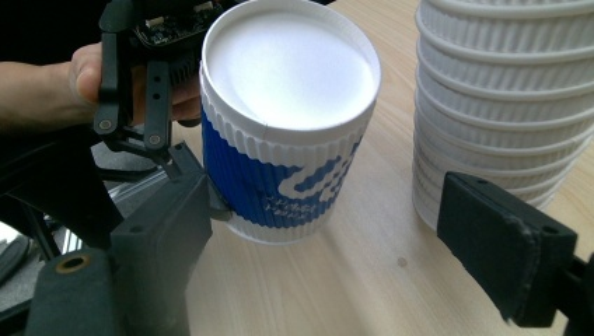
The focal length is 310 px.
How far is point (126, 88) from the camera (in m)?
0.152
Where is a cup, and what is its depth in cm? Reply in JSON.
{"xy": [290, 126], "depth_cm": 8.9}
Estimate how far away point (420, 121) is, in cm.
15.8
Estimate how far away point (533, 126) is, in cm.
11.6
